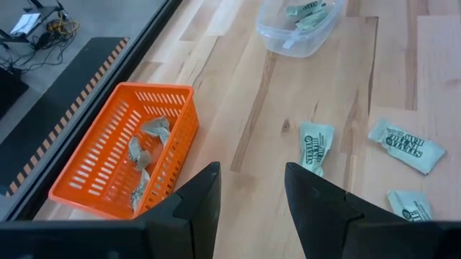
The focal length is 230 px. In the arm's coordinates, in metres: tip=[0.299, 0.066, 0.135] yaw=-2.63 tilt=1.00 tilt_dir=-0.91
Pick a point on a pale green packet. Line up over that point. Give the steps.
Pale green packet: pixel (413, 150)
Spot straight below the gripper: (275, 235)
Gap right in the picture ≈ 0.138 m
Gap up in the picture ≈ 0.066 m
Picture right, in the arm's axes = (cos(yaw), sin(yaw)) = (cos(-2.63), sin(-2.63)) = (-0.872, -0.490)
Picture up, in the arm's axes = (-sin(yaw), cos(yaw)) = (0.490, -0.872)
Move = gap right × picture right + gap up × picture up = 0.138 × (-0.872, -0.490) + 0.066 × (0.490, -0.872) = (-0.088, -0.125) m
New position = tip + move = (0.299, 0.066) + (-0.088, -0.125) = (0.211, -0.059) m
Length of the move = √((-0.088)² + (-0.125)²) = 0.153 m
Lined up before the move (within 0.02 m)? 0.153 ≥ 0.02, so no
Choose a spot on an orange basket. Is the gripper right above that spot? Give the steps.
Orange basket: pixel (96, 183)
Spot straight below the gripper: (275, 235)
Gap right in the picture ≈ -0.199 m
Gap up in the picture ≈ 0.062 m
Picture right, in the arm's axes = (cos(yaw), sin(yaw)) = (cos(-2.63), sin(-2.63)) = (-0.872, -0.490)
Picture up, in the arm's axes = (-sin(yaw), cos(yaw)) = (0.490, -0.872)
Move = gap right × picture right + gap up × picture up = -0.199 × (-0.872, -0.490) + 0.062 × (0.490, -0.872) = (0.204, 0.043) m
New position = tip + move = (0.299, 0.066) + (0.204, 0.043) = (0.503, 0.109) m
Length of the move = √(0.204² + 0.043²) = 0.208 m
Lined up (within 0.02 m)? 0.208 ≥ 0.02, so no
